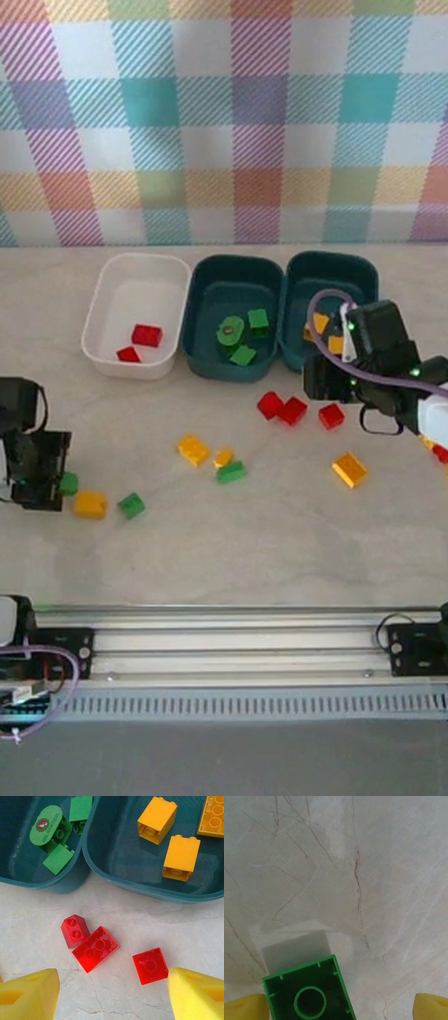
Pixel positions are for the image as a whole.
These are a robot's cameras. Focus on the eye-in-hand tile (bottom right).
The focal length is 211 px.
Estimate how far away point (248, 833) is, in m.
0.067
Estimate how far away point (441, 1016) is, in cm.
7.0
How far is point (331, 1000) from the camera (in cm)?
9.1
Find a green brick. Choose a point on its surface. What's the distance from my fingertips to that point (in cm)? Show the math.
Where the fingertips would meet: at (340, 1005), depth ≈ 9.3 cm
Green brick: at (311, 1005), depth ≈ 9.1 cm
Ahead = object depth − fingertip depth = 9.1 − 9.3 = -0.2 cm
Right of the fingertips ≈ -1.3 cm
Down from the fingertips ≈ 0.0 cm
Straight-line distance = √(ahead² + right² + down²) = √((-0.2)² + (-1.3)² + 0.0²) = 1.3 cm
